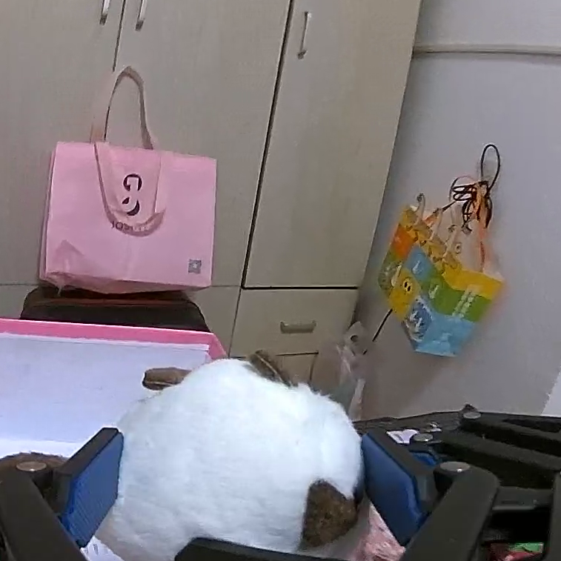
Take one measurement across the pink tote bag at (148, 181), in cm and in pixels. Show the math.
True size: about 30.9 cm
Edges: (51, 174), (215, 187)
Size in pixels = sqrt((215 - 51)^2 + (187 - 174)^2) = 165 px
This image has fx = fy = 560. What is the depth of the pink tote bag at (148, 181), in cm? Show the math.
Depth = focal length * true size / size in pixels = 560 * 30.9 / 165 = 104.9 cm
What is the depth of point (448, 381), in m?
1.106
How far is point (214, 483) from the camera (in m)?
0.134
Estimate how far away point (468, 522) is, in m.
0.079
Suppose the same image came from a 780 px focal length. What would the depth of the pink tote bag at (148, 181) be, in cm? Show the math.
Depth = focal length * true size / size in pixels = 780 * 30.9 / 165 = 146.1 cm
